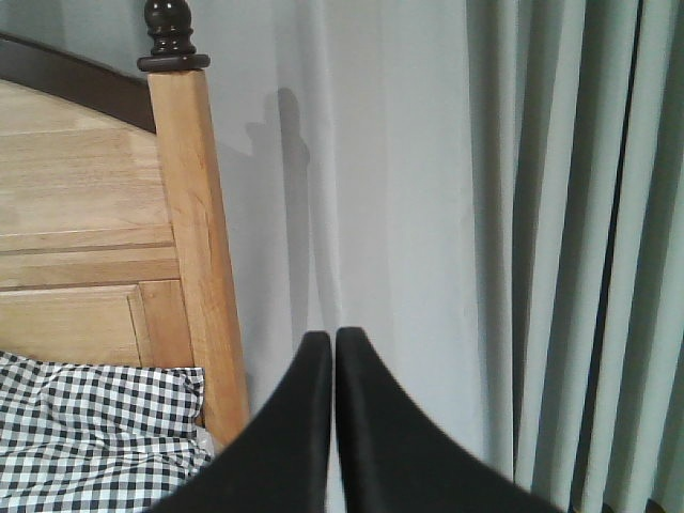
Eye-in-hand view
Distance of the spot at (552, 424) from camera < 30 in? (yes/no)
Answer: no
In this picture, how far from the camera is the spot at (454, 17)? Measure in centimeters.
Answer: 77.7
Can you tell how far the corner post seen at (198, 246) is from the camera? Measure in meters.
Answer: 0.757
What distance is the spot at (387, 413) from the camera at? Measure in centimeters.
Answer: 8.3
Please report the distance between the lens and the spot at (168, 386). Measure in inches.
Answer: 31.7
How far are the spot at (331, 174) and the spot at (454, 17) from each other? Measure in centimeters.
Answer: 28.8
